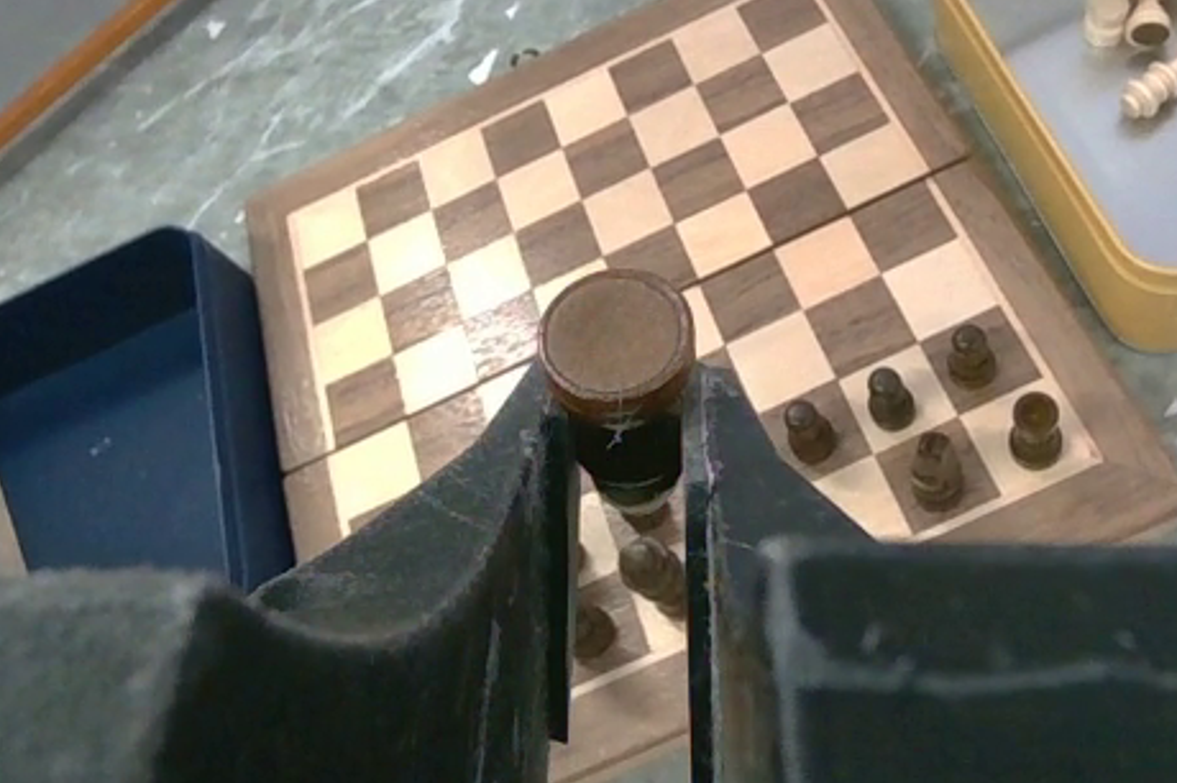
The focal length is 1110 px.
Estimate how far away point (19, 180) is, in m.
0.590
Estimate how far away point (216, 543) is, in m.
0.444
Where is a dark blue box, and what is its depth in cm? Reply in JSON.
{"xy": [98, 385], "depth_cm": 50.3}
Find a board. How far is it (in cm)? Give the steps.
Position in the image: (725, 147)
Endpoints: (254, 250), (1022, 235)
Span in pixels = √((1022 − 254)² + (250 − 235)²) = 768 px
Physical span ≈ 32.0 cm
Distance from the camera = focal length × physical span / span in pixels = 1110 × 32.0 / 768 = 46.2 cm
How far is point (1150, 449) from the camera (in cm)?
34.6
